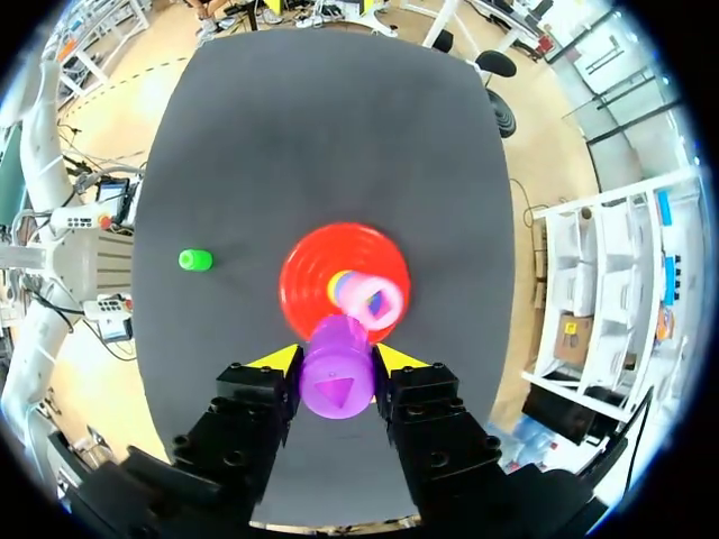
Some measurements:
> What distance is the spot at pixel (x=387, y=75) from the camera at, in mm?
About 340 mm from the camera.
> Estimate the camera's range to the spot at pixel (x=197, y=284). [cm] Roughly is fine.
It's about 29 cm away.
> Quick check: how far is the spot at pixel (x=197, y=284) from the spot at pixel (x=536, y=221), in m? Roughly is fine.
I'd say 1.73 m.
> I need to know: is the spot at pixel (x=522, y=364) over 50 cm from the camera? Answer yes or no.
yes
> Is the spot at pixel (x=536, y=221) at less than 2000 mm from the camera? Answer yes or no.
yes
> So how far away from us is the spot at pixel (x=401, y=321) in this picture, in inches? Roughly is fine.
I'd estimate 13 in.
